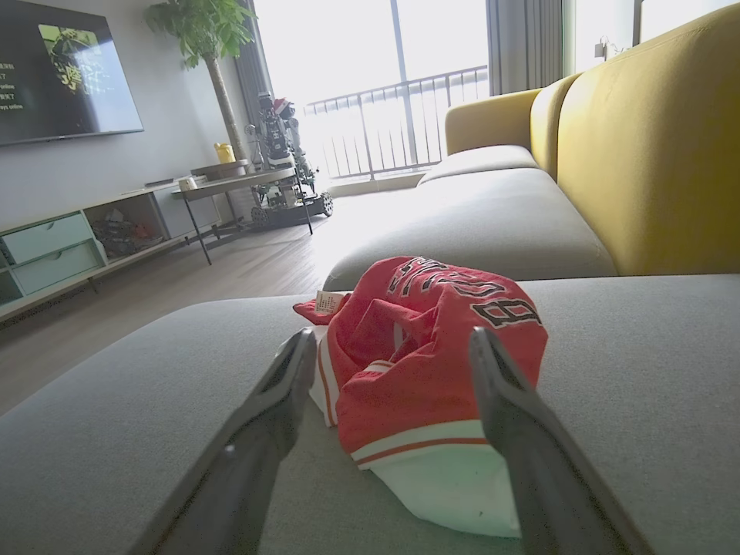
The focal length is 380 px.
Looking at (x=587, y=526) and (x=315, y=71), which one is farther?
(x=315, y=71)

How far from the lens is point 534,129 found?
223.8 centimetres

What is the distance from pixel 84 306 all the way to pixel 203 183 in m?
1.162

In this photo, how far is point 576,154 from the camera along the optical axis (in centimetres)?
106.0

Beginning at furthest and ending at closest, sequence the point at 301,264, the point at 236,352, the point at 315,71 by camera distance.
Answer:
the point at 315,71 → the point at 301,264 → the point at 236,352

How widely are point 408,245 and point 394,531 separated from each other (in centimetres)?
63.8

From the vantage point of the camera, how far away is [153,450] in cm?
31.9

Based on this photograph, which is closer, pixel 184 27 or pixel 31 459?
pixel 31 459

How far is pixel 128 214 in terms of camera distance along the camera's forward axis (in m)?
2.636

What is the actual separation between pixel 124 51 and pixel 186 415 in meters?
3.408

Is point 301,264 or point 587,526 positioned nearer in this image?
point 587,526

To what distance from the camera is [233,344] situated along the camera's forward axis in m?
0.466

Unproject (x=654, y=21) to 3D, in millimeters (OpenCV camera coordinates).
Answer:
(1010, -915, 1341)

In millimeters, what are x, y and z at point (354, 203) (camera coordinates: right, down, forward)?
(-146, -697, 3686)

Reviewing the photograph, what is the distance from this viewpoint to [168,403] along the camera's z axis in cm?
37.7

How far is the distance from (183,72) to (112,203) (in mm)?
1439

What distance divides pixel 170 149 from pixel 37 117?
38.58 inches

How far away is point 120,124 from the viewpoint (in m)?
2.704

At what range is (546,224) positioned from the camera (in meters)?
0.777

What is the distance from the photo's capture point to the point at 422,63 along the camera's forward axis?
372.9cm

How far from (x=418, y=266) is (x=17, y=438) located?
0.449m

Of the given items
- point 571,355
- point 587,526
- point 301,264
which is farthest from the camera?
point 301,264

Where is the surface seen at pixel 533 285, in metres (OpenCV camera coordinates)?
(0.210, 0.011, 0.481)
